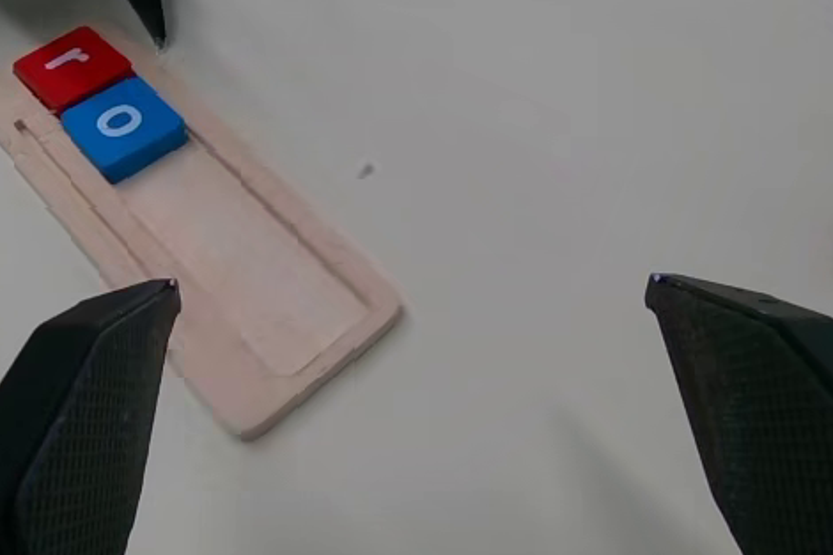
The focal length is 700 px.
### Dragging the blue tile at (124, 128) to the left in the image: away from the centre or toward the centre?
away from the centre

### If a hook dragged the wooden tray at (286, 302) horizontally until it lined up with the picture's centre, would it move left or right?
right

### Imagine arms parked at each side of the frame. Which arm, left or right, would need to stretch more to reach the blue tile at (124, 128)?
right

